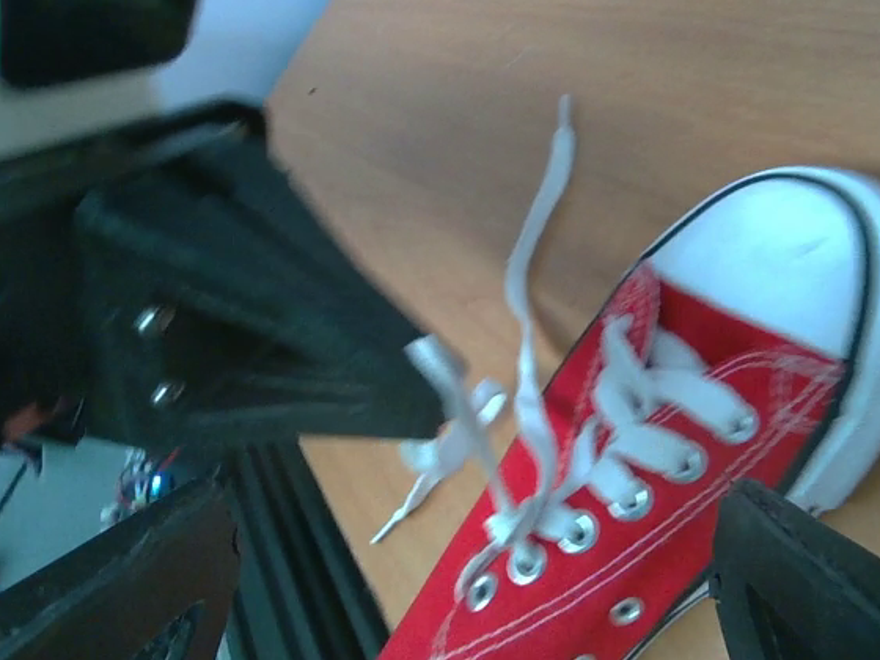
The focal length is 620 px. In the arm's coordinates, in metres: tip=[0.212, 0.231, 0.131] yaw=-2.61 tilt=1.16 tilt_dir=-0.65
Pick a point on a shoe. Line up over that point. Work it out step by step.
Shoe: pixel (671, 549)
Spot straight below the gripper: (700, 576)
Gap right in the picture ≈ -0.004 m
Gap up in the picture ≈ 0.006 m
Picture right, in the arm's axes = (cos(yaw), sin(yaw)) = (cos(-2.61), sin(-2.61)) = (-0.862, -0.507)
Picture up, in the arm's axes = (-sin(yaw), cos(yaw)) = (0.507, -0.862)
Move = gap right × picture right + gap up × picture up = -0.004 × (-0.862, -0.507) + 0.006 × (0.507, -0.862) = (0.006, -0.003) m
Target = tip + move = (0.212, 0.231) + (0.006, -0.003) = (0.218, 0.228) m
Distance to move = √(0.006² + (-0.003)²) = 0.007 m
Lined up to begin with (within 0.02 m)? 0.007 < 0.02, so yes
